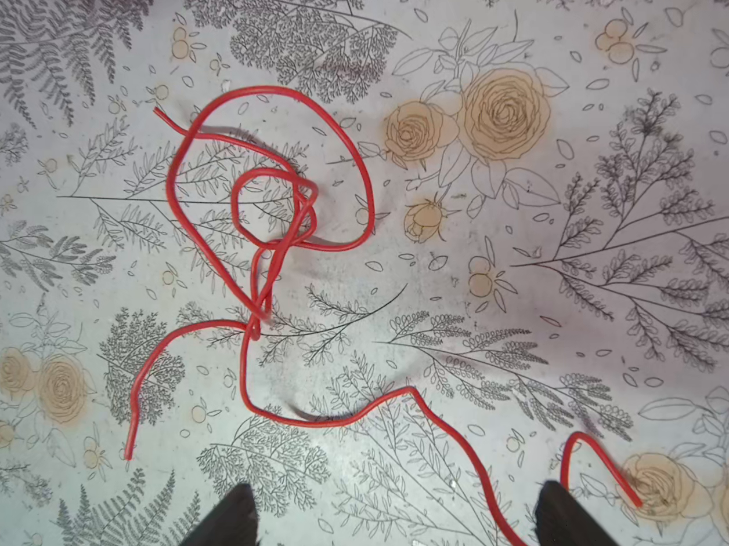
What is the depth value of pixel (84, 233)?
24.9 cm.
What is the depth value of pixel (296, 90)?
20.5 cm.
What is the depth value of pixel (276, 186)?
20.8 cm.
What is the depth value of pixel (492, 106)?
17.4 cm.
What is the depth value of pixel (350, 236)?
19.4 cm.
What is the depth value of pixel (13, 525)?
26.3 cm.
Give an estimate of the distance between pixel (350, 236) and pixel (13, 525).
28.0 cm.
Distance of pixel (84, 233) relative to pixel (492, 106)?
24.1 cm.
